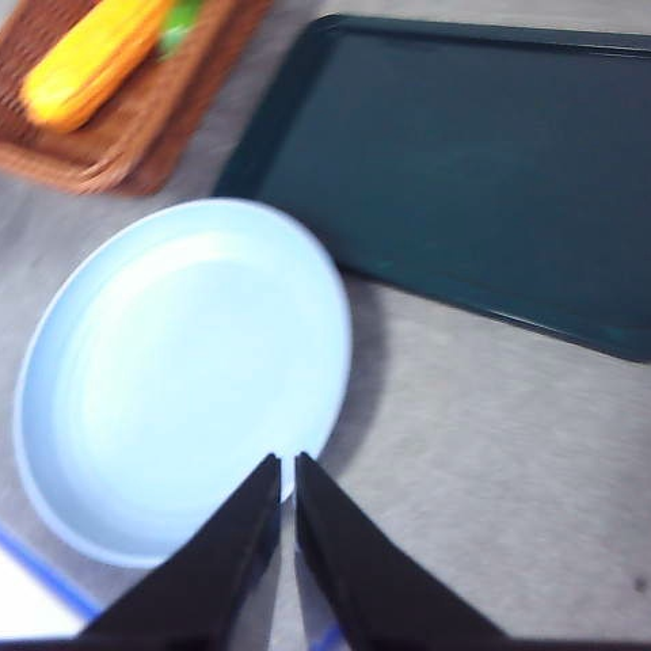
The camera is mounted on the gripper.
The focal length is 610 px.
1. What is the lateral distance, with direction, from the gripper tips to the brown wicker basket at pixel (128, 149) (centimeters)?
Left: 8.9cm.
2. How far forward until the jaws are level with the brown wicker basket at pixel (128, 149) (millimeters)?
254mm.
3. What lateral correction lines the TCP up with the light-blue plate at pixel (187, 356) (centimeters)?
Left: 5.6cm.
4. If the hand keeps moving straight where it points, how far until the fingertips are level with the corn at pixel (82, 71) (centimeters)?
35.0cm.
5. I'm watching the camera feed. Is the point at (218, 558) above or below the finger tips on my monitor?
Below.
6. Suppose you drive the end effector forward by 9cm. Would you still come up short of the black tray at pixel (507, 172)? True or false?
True.
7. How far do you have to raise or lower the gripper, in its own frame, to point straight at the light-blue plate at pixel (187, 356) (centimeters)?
Down: 7.1cm.
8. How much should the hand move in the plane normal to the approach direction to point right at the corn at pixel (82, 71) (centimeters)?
Left: 13.9cm, up: 8.1cm.
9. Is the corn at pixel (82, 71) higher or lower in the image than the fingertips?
Higher.
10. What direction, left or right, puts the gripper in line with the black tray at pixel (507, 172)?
Right.
